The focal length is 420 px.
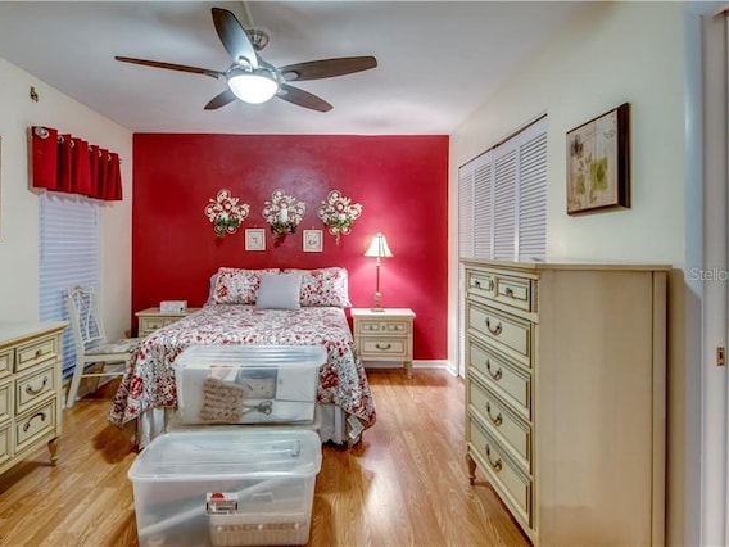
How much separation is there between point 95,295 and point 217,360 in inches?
81.2

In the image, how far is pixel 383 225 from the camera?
4.58 meters

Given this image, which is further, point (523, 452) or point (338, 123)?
point (338, 123)

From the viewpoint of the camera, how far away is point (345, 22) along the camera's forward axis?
2.29 m

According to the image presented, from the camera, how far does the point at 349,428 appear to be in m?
2.66

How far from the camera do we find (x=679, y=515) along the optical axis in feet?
5.14

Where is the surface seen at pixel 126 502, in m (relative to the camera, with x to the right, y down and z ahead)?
(-1.17, 1.12, 2.05)

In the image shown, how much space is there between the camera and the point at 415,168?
4.58 meters

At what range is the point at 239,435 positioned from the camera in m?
2.22

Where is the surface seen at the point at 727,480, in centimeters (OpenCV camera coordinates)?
(125, 72, 150)

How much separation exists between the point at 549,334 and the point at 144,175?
4.36 metres

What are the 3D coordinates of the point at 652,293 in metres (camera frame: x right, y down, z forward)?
(1.06, 0.07, 1.59)

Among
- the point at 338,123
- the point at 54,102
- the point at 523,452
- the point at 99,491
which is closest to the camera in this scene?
the point at 523,452

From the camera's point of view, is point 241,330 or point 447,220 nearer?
point 241,330

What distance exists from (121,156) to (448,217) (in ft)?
11.2

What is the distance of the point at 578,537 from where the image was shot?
161 cm

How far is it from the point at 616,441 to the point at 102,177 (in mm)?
4188

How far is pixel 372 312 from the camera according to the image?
4315 mm

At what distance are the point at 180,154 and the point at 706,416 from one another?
15.3 ft

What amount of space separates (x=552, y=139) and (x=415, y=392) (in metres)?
2.34

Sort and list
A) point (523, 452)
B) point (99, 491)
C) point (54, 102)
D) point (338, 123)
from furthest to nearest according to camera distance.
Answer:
point (338, 123) > point (54, 102) > point (99, 491) > point (523, 452)

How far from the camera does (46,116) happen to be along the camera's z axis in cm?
315
